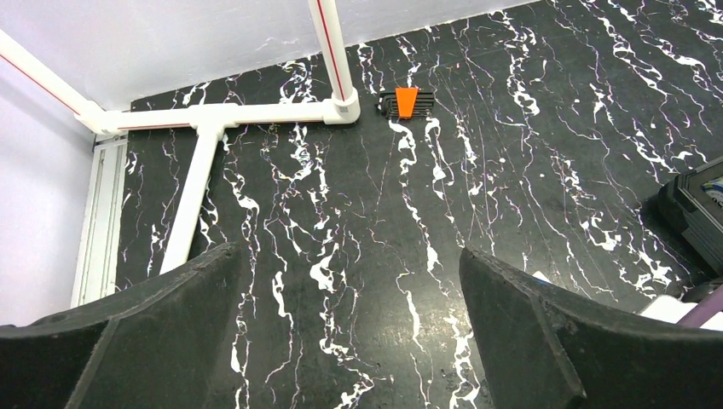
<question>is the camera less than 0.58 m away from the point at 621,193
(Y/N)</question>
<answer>Y.</answer>
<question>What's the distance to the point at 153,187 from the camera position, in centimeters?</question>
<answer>50.4 cm.</answer>
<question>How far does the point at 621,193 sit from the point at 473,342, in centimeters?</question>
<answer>24.4 cm.</answer>
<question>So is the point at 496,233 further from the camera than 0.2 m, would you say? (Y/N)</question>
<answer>Y.</answer>
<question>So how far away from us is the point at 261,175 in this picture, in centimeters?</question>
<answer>49.0 cm.</answer>
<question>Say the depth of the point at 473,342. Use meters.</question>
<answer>0.373 m.</answer>
